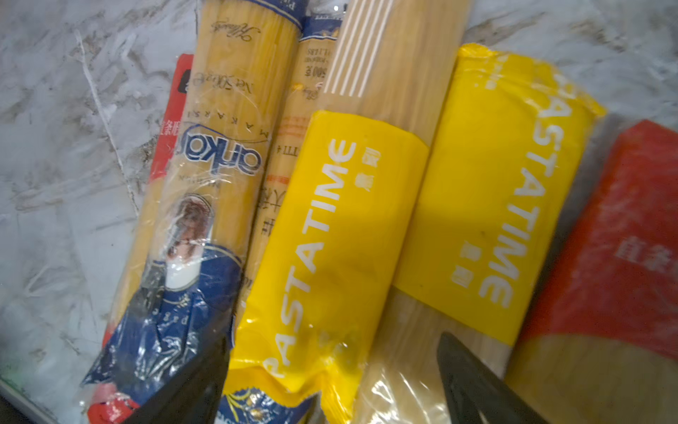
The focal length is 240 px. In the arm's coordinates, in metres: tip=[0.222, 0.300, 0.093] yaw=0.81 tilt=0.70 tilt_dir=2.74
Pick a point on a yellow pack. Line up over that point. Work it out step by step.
Yellow pack: pixel (309, 323)
Where the gripper would land: (349, 324)
Error right in the image: about -0.019 m
Error up in the image: about 0.001 m
Image right, in the arm's axes = (cos(yaw), sin(yaw)) = (cos(0.81), sin(0.81)) = (0.689, 0.724)
Image up, in the arm's axes = (-sin(yaw), cos(yaw)) = (-0.724, 0.689)
Move = error right * image right + error up * image up = -0.019 * (0.689, 0.724) + 0.001 * (-0.724, 0.689) = (-0.014, -0.013) m
Goal = tip + move = (0.222, 0.300) + (-0.014, -0.013) = (0.208, 0.287) m
Length of the move = sqrt((-0.014)^2 + (-0.013)^2) = 0.019 m
Lined up already (within 0.02 m)? 0.019 < 0.02, so yes
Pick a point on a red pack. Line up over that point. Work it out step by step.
Red pack: pixel (611, 290)
Where the gripper would land: (349, 324)
Error right in the image: about 0.124 m
Error up in the image: about 0.017 m
Image right, in the arm's axes = (cos(yaw), sin(yaw)) = (cos(0.81), sin(0.81)) = (0.689, 0.724)
Image up, in the arm's axes = (-sin(yaw), cos(yaw)) = (-0.724, 0.689)
Move = error right * image right + error up * image up = 0.124 * (0.689, 0.724) + 0.017 * (-0.724, 0.689) = (0.073, 0.101) m
Goal = tip + move = (0.222, 0.300) + (0.073, 0.101) = (0.295, 0.401) m
Length of the move = sqrt(0.073^2 + 0.101^2) = 0.125 m
Lined up already (within 0.02 m)? 0.125 >= 0.02, so no
